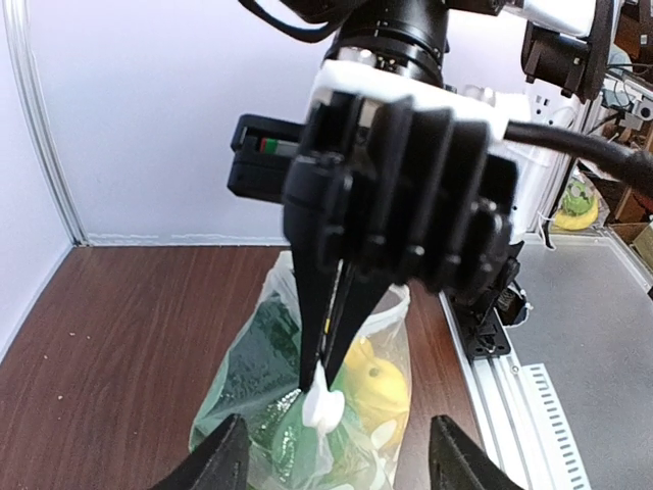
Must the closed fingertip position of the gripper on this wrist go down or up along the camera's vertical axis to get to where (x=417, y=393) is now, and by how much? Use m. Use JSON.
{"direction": "down", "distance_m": 0.116}

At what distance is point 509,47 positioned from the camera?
0.446m

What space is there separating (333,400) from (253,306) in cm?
37.8

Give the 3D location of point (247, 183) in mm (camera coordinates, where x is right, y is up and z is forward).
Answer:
(-30, 25, 114)

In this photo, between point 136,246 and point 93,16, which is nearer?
point 93,16

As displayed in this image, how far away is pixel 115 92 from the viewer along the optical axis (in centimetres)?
45.7

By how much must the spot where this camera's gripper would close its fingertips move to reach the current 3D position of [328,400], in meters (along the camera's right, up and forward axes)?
(-0.004, -0.004, 0.033)

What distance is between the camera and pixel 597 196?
631 millimetres

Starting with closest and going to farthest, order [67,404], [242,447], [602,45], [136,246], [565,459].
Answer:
1. [242,447]
2. [602,45]
3. [565,459]
4. [67,404]
5. [136,246]

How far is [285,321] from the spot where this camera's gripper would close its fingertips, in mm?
82

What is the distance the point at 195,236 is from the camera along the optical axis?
0.639 metres

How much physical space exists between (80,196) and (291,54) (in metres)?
0.506

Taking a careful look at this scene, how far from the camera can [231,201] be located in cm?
61.0

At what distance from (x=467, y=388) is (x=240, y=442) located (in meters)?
0.383

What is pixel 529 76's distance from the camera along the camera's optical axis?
30.8cm

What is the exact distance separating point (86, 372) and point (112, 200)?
0.359m

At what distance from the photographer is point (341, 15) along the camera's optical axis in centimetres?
11.9

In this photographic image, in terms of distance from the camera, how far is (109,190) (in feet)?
1.866

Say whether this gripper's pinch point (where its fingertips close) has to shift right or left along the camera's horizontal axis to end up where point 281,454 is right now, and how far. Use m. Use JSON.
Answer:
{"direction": "left", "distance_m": 0.024}

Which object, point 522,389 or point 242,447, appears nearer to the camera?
point 242,447

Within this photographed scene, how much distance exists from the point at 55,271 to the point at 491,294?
77.0 centimetres

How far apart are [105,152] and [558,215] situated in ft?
3.096

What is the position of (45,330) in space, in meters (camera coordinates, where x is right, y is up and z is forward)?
(-0.469, -0.121, 0.409)

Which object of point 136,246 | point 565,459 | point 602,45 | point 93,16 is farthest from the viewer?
point 136,246

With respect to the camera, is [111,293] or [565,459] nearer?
[565,459]

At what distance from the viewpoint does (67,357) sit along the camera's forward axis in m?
0.380

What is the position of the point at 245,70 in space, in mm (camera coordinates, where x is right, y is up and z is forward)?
(-139, 285, 466)
